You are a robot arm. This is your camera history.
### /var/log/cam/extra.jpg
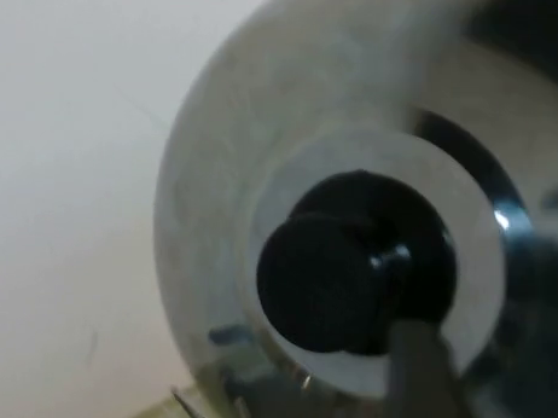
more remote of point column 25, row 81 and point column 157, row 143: point column 157, row 143
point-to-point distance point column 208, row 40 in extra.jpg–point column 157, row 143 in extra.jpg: 8 cm
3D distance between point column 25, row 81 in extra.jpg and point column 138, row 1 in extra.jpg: 8 cm
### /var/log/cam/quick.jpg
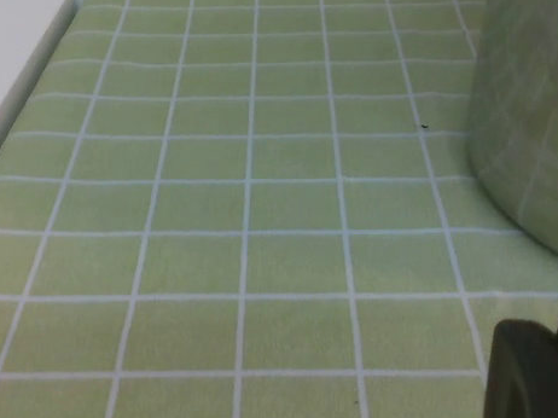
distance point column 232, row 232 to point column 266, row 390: 10 cm
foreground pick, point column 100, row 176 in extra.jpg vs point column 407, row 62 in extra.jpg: point column 407, row 62 in extra.jpg
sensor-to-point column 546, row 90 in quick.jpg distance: 32 cm
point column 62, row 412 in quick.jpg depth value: 30 cm
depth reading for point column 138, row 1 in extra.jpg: 43 cm
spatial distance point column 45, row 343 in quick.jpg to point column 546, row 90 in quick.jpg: 25 cm
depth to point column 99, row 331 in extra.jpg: 54 cm
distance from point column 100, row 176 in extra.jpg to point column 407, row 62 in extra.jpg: 35 cm
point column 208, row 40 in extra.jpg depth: 48 cm
